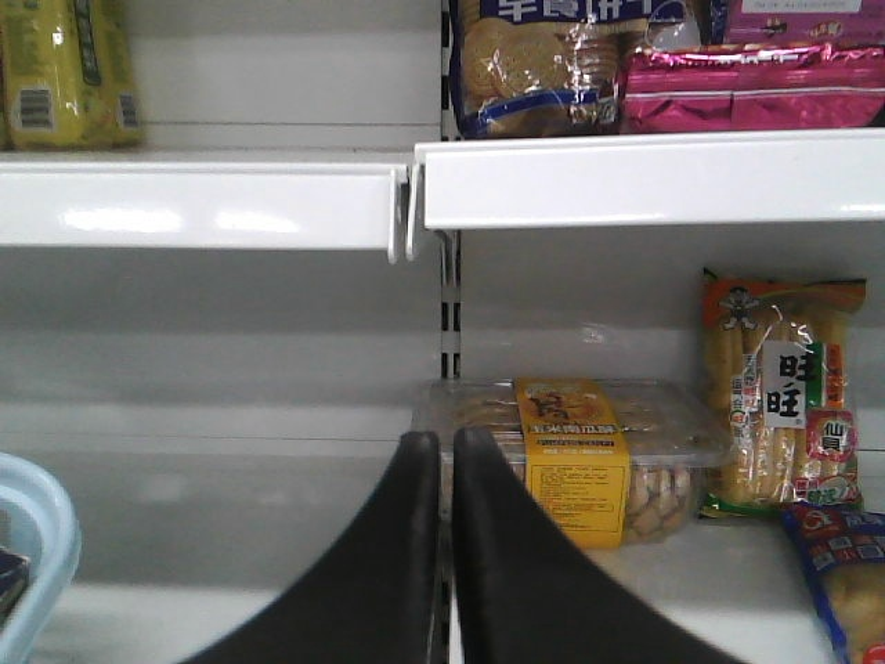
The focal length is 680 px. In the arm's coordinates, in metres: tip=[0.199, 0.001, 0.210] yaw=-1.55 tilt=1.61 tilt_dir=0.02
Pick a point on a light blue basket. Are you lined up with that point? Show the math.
Light blue basket: pixel (44, 531)
Going straight down, the gripper lands: below the image
Error right in the image ≈ -0.185 m
Error up in the image ≈ 0.167 m
Image right, in the arm's axes = (cos(yaw), sin(yaw)) = (cos(-1.55), sin(-1.55)) = (0.021, -1.000)
Image up, in the arm's axes = (-sin(yaw), cos(yaw)) = (1.000, 0.021)
Move = error right × image right + error up × image up = -0.185 × (0.021, -1.000) + 0.167 × (1.000, 0.021) = (0.163, 0.189) m
New position = tip + move = (0.199, 0.001) + (0.163, 0.189) = (0.362, 0.190) m
Distance to move = √(0.163² + 0.189²) = 0.250 m
Lined up (within 0.02 m)? 0.250 ≥ 0.02, so no
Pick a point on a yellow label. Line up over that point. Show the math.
Yellow label: pixel (575, 446)
Going straight down, the gripper lands: below the image
Error right in the image ≈ 0.096 m
Error up in the image ≈ 0.325 m
Image right, in the arm's axes = (cos(yaw), sin(yaw)) = (cos(-1.55), sin(-1.55)) = (0.021, -1.000)
Image up, in the arm's axes = (-sin(yaw), cos(yaw)) = (1.000, 0.021)
Move = error right × image right + error up × image up = 0.096 × (0.021, -1.000) + 0.325 × (1.000, 0.021) = (0.327, -0.089) m
New position = tip + move = (0.199, 0.001) + (0.327, -0.089) = (0.526, -0.088) m
Distance to move = √(0.327² + (-0.089)²) = 0.339 m
Lined up before moving (within 0.02 m)? 0.339 ≥ 0.02, so no
